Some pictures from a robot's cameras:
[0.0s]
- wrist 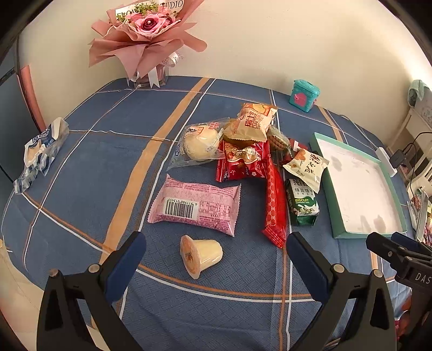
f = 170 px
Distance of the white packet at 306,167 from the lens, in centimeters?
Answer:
22.5 centimetres.
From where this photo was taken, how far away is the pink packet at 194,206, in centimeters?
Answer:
18.2 centimetres.
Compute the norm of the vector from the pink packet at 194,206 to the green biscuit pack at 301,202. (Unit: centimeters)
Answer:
14.3 centimetres.
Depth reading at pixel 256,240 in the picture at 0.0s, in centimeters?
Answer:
19.7 centimetres.
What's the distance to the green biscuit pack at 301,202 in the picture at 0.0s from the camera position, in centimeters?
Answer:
20.5 centimetres.
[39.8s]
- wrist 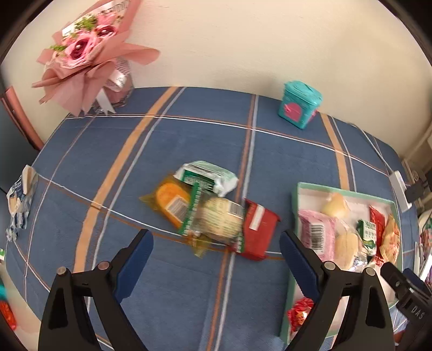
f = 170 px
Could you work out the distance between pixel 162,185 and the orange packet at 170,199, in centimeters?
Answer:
2.4 centimetres.
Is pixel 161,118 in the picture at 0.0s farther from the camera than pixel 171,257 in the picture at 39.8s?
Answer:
Yes.
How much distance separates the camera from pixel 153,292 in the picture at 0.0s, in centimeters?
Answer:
14.8 centimetres.
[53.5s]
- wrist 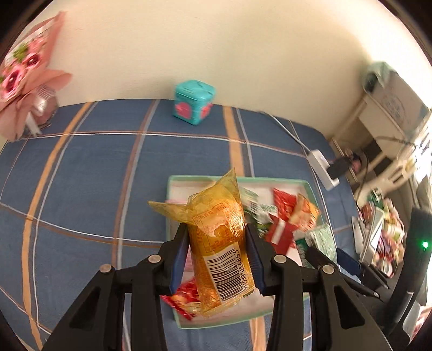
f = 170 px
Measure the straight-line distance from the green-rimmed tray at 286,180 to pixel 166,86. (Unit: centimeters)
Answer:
39.1 centimetres.
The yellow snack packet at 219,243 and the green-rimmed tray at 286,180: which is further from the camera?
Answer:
The green-rimmed tray.
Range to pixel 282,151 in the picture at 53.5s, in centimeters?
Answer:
40.5 centimetres.
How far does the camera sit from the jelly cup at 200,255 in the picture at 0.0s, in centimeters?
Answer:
15.2 centimetres.
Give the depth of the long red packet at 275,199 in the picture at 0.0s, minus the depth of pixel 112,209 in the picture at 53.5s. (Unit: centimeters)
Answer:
-4.8 centimetres.
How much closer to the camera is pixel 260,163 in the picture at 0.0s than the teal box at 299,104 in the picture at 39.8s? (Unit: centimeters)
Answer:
5.2 centimetres.
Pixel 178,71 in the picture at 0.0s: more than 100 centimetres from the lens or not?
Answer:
No.
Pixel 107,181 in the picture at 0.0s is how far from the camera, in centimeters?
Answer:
22.6 centimetres.
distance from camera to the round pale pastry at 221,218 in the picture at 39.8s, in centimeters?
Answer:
18.2 centimetres.
